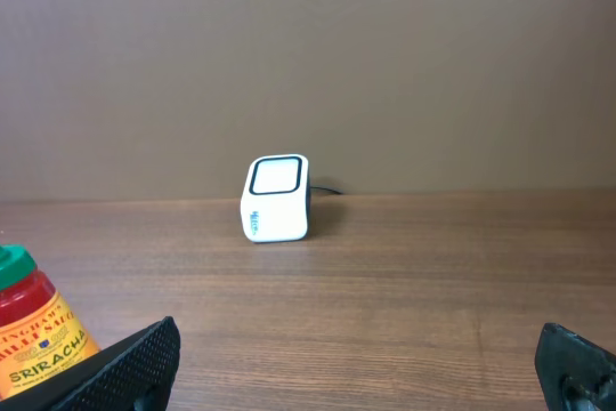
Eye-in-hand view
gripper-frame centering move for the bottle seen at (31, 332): left 19.6 cm and down 9.0 cm
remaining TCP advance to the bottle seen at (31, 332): 9.5 cm
